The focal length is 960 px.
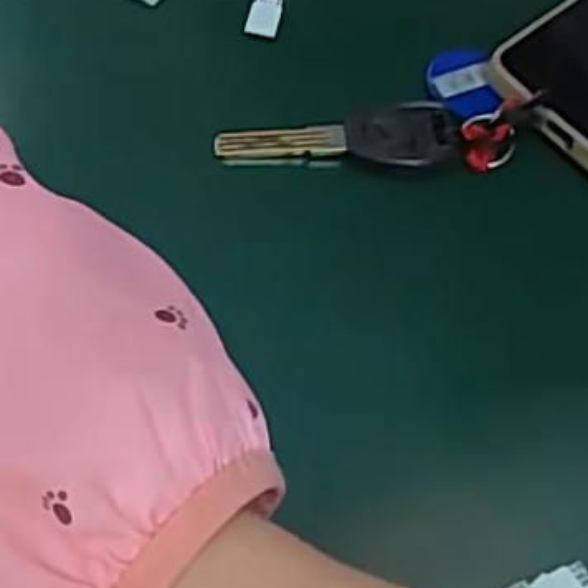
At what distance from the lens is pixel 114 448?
18.0cm

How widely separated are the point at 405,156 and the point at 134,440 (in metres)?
0.18

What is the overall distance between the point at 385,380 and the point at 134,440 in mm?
476

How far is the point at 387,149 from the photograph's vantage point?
1.106 feet

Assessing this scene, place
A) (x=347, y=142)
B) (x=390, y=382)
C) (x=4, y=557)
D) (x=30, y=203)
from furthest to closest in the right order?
(x=390, y=382)
(x=347, y=142)
(x=30, y=203)
(x=4, y=557)

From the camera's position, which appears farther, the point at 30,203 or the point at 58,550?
the point at 30,203

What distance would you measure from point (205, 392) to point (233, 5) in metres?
0.23

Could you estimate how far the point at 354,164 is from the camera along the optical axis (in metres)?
0.34

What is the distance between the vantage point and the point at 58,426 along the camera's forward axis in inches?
7.08

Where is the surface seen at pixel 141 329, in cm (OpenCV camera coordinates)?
(-3.2, 0.7, 19.7)

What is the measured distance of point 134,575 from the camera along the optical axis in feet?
0.60

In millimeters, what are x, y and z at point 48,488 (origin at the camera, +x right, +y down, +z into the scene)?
(-45, 36, 173)

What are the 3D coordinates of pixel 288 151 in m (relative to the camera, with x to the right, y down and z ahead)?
(-0.002, -0.050, 0.341)

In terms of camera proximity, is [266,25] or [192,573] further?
[266,25]

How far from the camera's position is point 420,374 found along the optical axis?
647 millimetres

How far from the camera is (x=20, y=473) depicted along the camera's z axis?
0.17 m

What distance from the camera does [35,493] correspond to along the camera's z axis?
173mm

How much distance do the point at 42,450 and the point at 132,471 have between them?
0.02 metres

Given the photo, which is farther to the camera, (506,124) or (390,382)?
(390,382)

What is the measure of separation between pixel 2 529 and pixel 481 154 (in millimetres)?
224

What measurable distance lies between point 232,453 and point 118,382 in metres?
0.03

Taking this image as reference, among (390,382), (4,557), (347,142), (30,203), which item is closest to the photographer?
(4,557)

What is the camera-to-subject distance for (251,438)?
0.690 ft
